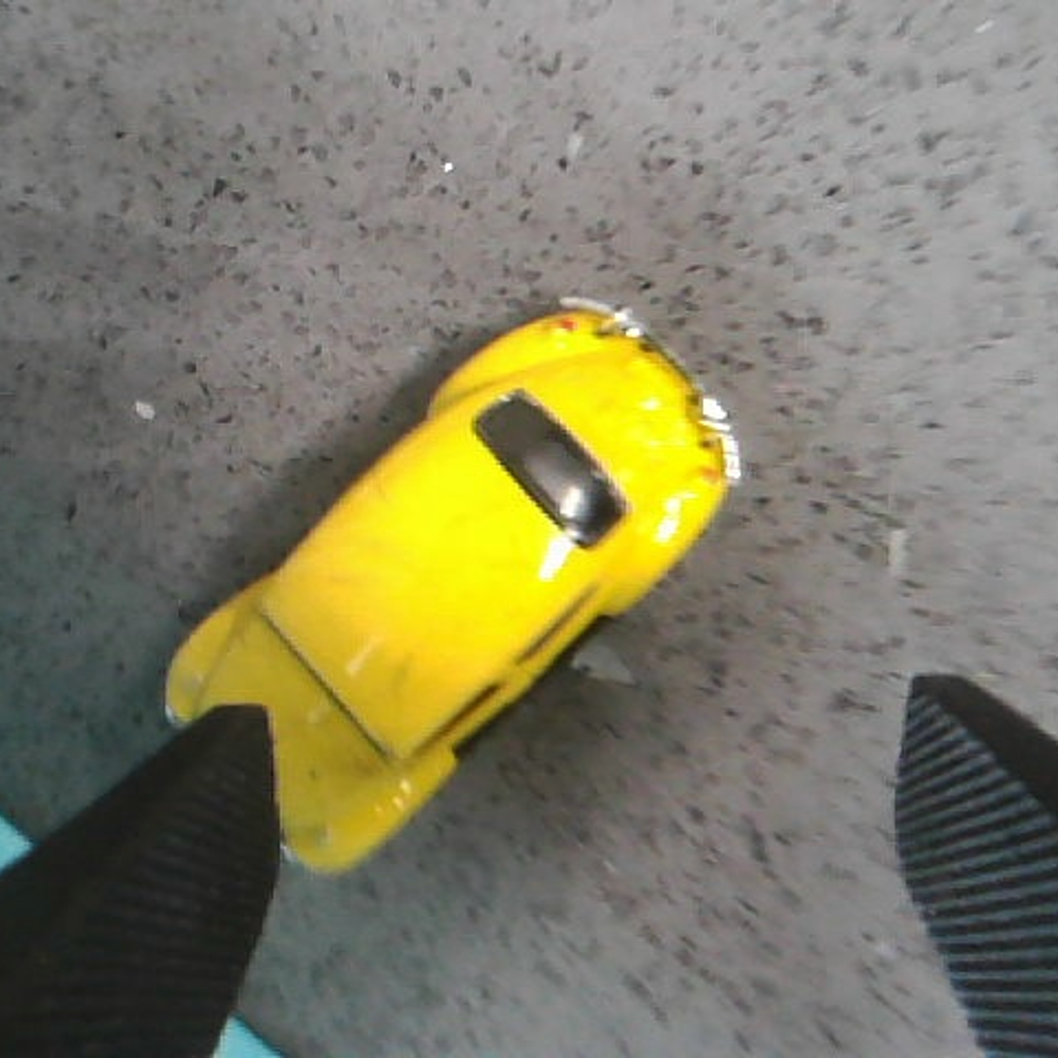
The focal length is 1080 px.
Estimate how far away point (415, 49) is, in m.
0.20
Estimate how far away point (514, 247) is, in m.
0.20
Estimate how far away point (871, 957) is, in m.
0.20
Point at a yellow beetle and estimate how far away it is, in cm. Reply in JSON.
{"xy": [567, 463], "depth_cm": 16.8}
